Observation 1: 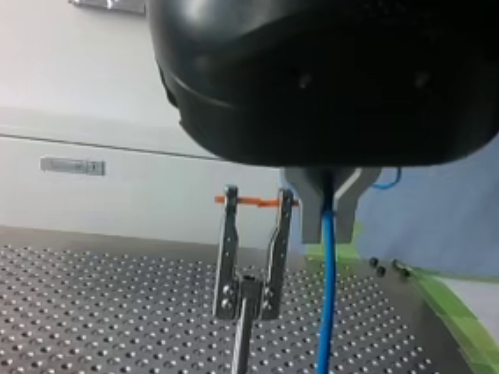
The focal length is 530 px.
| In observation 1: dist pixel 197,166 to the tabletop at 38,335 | 69.7 cm |
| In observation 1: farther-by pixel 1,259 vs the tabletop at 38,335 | 13.7 cm |
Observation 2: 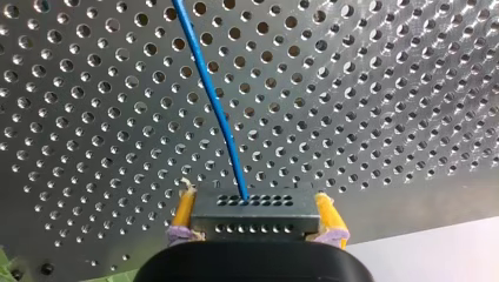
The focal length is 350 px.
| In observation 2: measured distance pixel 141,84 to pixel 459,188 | 27.3 cm |
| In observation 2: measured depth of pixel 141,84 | 24.6 cm |
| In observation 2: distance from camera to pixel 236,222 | 10.5 cm |
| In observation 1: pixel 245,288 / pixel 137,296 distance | 28.0 cm |
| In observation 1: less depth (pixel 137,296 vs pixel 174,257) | Pixel 137,296 |
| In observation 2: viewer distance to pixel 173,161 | 27.9 cm |
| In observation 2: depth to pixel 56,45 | 23.0 cm |
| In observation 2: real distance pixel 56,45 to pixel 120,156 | 8.7 cm |
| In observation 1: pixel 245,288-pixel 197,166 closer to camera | Pixel 245,288 |
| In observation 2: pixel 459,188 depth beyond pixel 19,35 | 8.0 cm |
